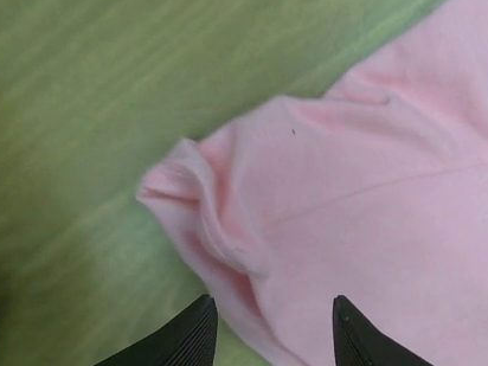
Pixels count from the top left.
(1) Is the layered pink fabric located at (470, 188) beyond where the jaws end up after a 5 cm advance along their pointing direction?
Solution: Yes.
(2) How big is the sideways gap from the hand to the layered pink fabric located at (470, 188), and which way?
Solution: 9.9 cm right.
